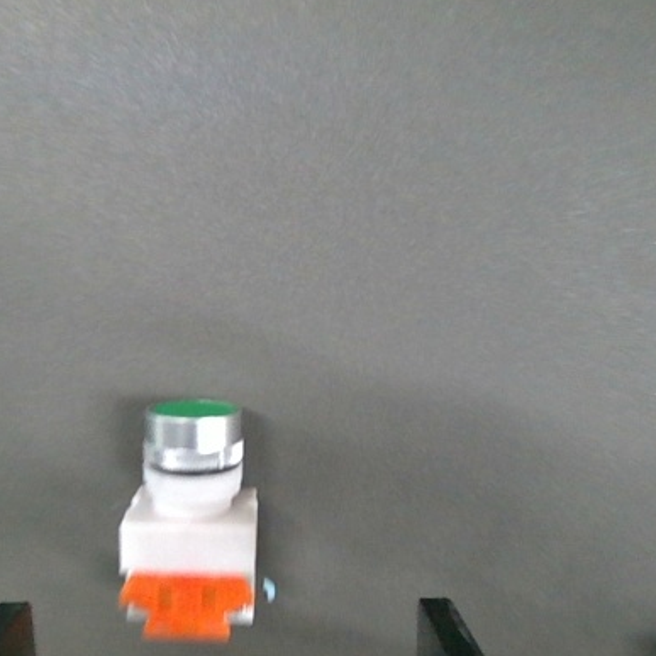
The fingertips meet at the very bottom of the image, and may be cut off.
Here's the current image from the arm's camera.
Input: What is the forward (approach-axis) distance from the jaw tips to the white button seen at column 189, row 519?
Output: Along where the gripper points, the separation between its tips and the white button seen at column 189, row 519 is 17 millimeters.
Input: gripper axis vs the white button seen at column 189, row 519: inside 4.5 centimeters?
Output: yes
